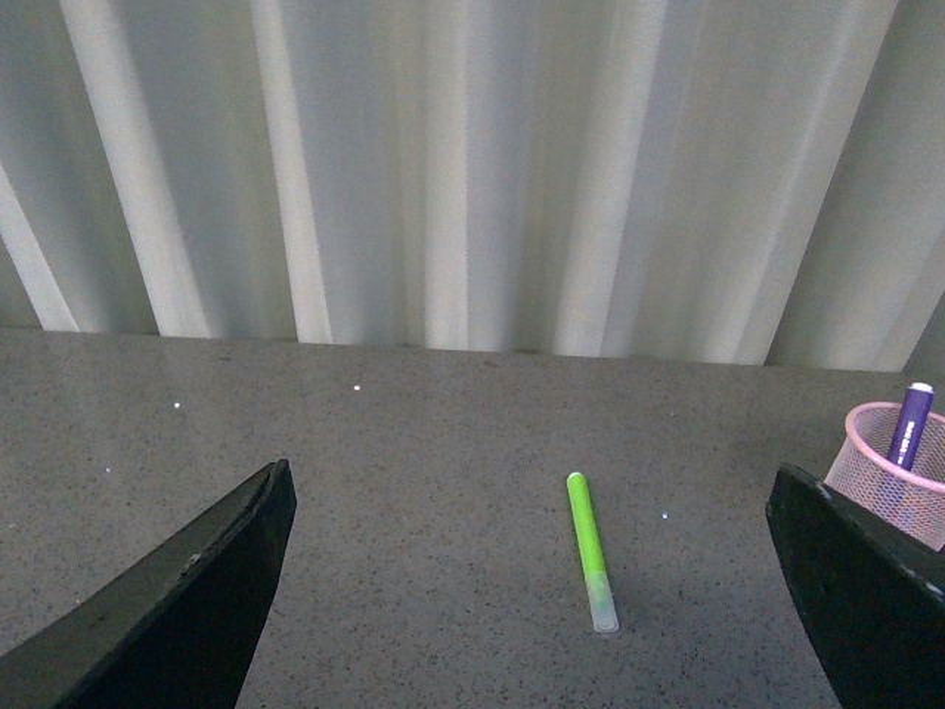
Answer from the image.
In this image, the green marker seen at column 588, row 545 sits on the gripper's right.
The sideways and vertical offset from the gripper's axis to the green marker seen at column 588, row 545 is 7 cm to the right and 25 cm down.
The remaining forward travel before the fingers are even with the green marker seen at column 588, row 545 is 22 cm.
